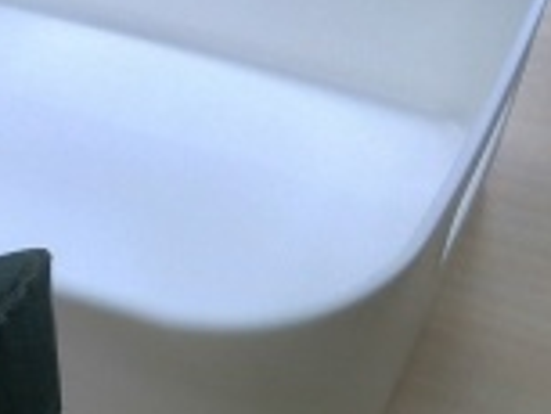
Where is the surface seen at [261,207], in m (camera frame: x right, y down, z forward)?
(-0.005, 0.000, 0.288)

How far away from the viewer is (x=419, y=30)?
12.15 inches

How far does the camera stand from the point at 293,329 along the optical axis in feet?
0.452

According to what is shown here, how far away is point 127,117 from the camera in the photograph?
319 mm

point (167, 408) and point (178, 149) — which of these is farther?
point (178, 149)

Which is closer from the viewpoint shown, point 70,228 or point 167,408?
point 167,408

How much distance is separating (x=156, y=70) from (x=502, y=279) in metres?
0.170

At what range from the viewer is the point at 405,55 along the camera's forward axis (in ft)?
1.035

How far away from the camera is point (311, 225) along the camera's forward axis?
28.2 cm

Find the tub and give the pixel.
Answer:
(498, 27)

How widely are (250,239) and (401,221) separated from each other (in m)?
0.055

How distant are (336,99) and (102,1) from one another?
11.9 centimetres

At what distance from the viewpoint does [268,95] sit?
0.328m

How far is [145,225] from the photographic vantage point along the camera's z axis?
28.1cm

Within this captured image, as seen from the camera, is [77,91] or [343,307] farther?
[77,91]

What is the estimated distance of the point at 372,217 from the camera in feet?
0.934

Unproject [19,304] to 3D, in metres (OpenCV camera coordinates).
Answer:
(-0.027, 0.010, 0.082)

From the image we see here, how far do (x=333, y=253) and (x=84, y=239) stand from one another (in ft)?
0.288
